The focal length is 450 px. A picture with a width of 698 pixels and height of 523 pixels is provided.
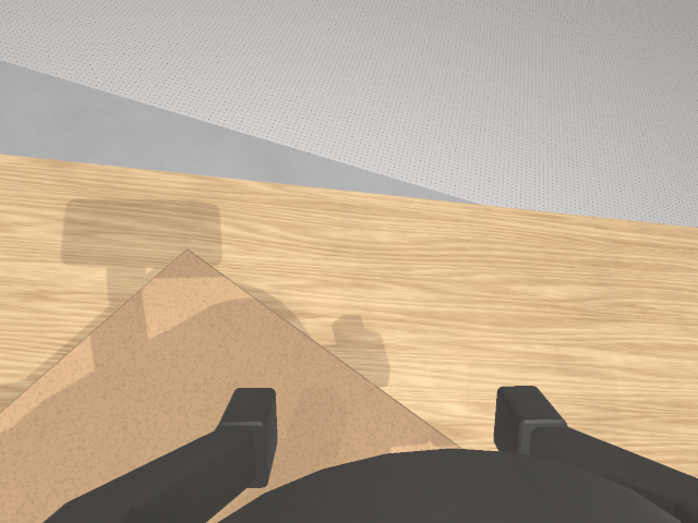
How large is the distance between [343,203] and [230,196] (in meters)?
0.064

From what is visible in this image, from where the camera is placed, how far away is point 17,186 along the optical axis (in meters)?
0.231

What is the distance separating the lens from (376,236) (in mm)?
254

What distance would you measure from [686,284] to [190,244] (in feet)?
0.966

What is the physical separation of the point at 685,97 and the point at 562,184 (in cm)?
92.9

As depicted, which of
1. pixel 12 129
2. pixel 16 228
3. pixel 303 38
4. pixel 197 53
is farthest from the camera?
pixel 303 38

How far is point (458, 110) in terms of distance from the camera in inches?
62.15

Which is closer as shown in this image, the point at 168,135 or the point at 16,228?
the point at 16,228

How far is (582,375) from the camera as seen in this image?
231 millimetres

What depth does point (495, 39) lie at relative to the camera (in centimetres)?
185.7

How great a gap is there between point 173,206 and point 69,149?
2.76 inches

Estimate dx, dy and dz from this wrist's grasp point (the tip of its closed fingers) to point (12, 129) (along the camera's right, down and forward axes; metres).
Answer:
(-0.197, -0.113, 0.139)

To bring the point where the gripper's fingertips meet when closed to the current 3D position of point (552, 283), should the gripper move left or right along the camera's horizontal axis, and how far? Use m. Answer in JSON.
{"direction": "right", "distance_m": 0.108}

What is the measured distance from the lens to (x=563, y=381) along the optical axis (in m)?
0.227

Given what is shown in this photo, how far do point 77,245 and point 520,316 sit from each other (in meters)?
0.231

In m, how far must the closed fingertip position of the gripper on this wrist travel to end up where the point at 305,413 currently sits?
0.039

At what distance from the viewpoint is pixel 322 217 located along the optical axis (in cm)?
25.4

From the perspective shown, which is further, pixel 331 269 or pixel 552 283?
pixel 552 283

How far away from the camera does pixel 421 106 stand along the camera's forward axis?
61.26 inches

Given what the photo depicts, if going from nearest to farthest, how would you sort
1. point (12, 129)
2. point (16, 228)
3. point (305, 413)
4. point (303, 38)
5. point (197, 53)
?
point (305, 413)
point (16, 228)
point (12, 129)
point (197, 53)
point (303, 38)

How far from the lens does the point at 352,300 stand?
23.1cm

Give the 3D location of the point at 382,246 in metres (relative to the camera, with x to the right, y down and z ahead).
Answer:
(0.019, -0.008, 0.251)

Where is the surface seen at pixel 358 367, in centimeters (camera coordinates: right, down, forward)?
(0.4, 5.1, 21.3)

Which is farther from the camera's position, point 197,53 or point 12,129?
point 197,53

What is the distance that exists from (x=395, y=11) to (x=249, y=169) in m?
1.867

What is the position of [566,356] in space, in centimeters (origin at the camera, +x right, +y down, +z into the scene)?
(11.4, 5.0, 23.5)
